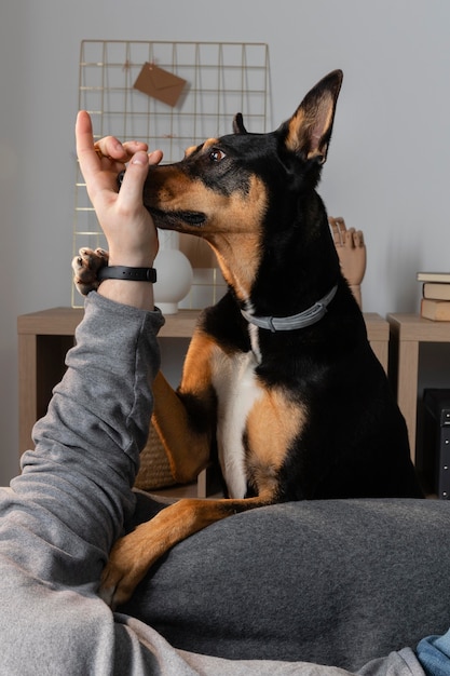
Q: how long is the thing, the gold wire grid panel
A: 0.61m
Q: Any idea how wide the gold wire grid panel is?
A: 0.40m
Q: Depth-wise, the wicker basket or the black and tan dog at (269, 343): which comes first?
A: the black and tan dog
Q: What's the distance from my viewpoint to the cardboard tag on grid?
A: 2.75m
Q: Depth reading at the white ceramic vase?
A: 2.58m
